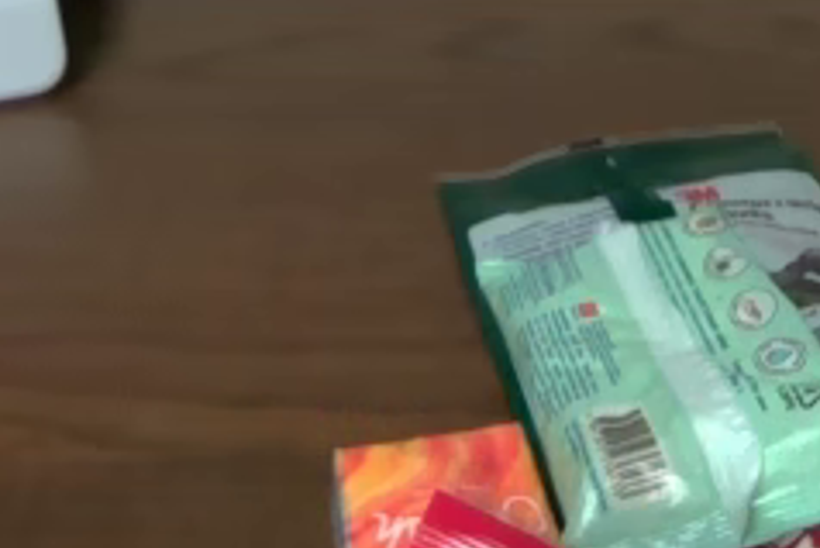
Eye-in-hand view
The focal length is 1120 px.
estimated width of the pale green wipes pack at (708,446): 7.5 centimeters
